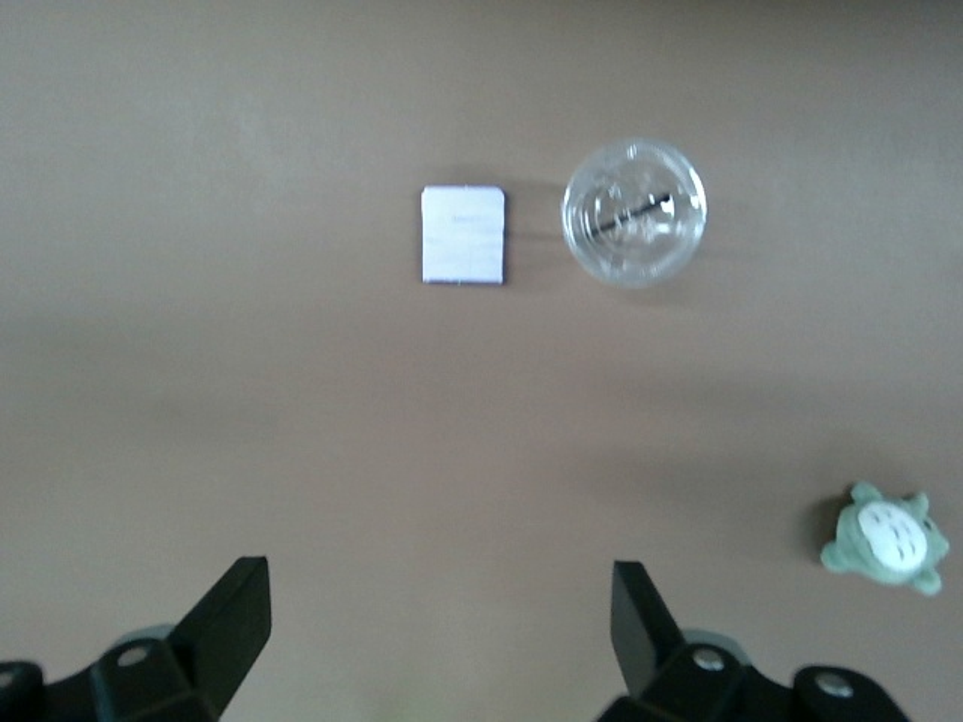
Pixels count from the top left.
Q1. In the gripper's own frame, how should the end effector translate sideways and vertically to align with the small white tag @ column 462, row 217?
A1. Left 6 mm, up 150 mm.

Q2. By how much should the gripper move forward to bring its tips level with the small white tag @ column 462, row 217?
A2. ~393 mm.

